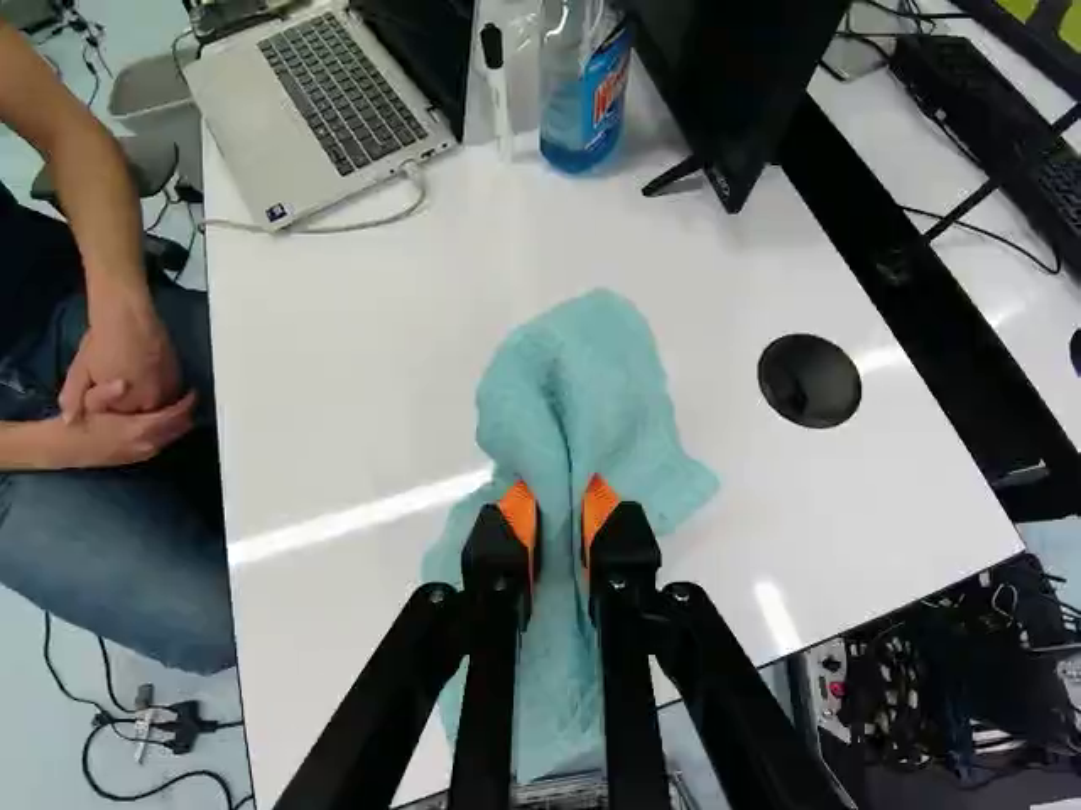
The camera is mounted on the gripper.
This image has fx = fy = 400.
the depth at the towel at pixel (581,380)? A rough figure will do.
I'd say 6 in.
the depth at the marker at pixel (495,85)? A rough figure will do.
I'd say 14 in.
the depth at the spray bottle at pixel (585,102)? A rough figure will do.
I'd say 14 in.
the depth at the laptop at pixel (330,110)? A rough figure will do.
I'd say 17 in.
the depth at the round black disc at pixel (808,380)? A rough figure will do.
I'd say 14 in.
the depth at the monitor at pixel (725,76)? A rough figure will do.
I'd say 12 in.
